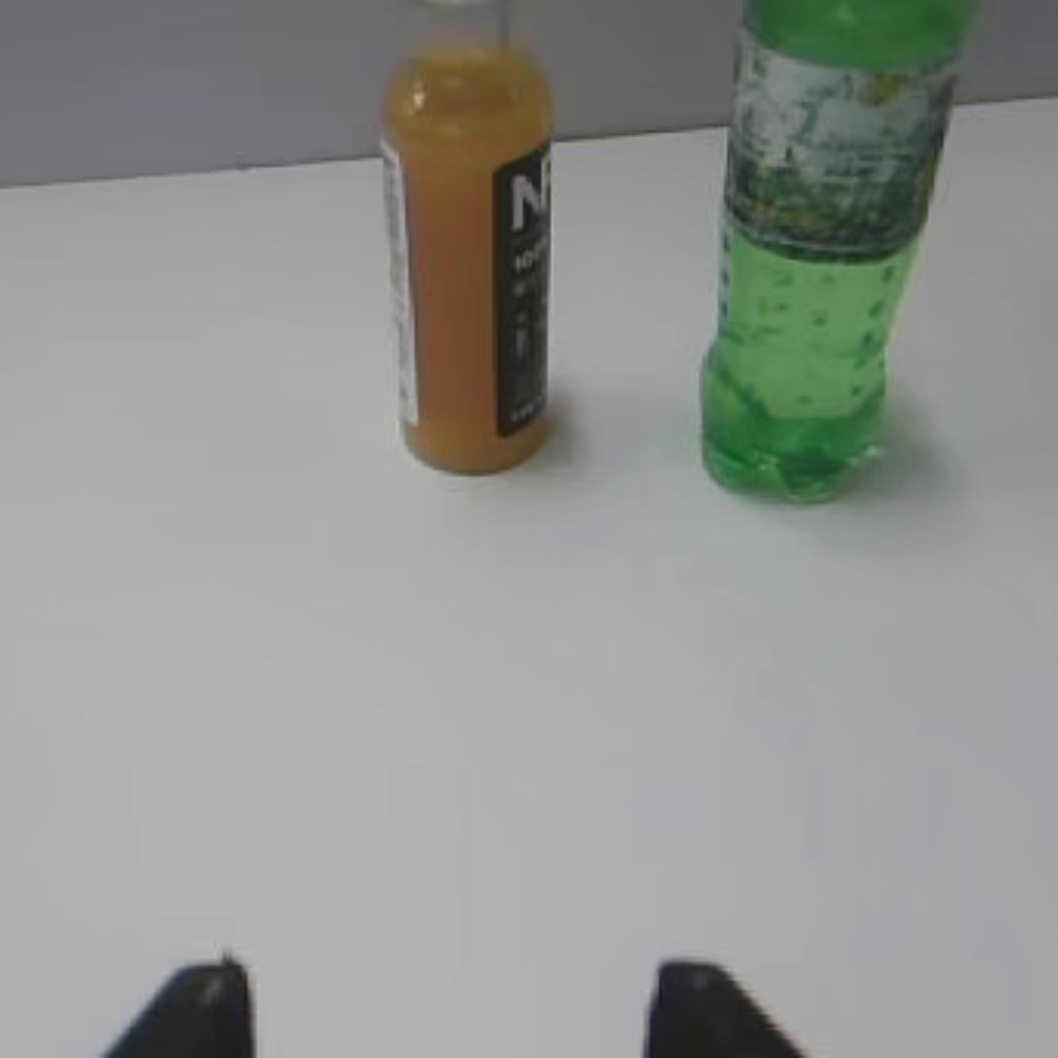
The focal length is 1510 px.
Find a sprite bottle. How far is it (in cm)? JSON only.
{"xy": [846, 54], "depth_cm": 37.5}
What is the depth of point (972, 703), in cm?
42.8
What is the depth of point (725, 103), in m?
0.651
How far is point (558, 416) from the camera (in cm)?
52.2
